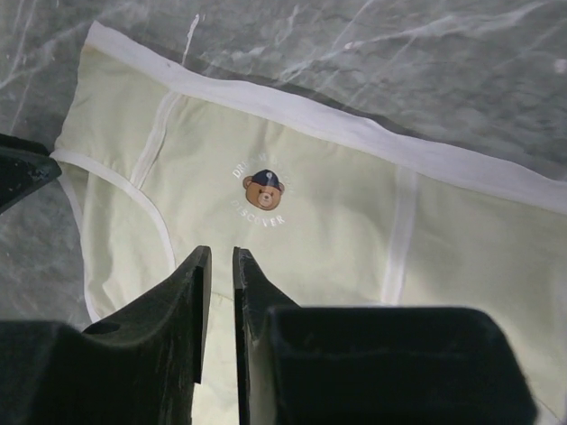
If the strip located at (449, 163) were pushed to the left in the image, would it end up nearer the photo's centre?
Yes.

Compared with the right side of the image, does the left side show more or less of the cloth located at (380, 217)?
Less.

If this image were split down the middle into two tiles, which tile would lack the strip located at (449, 163), left or right?
Left.

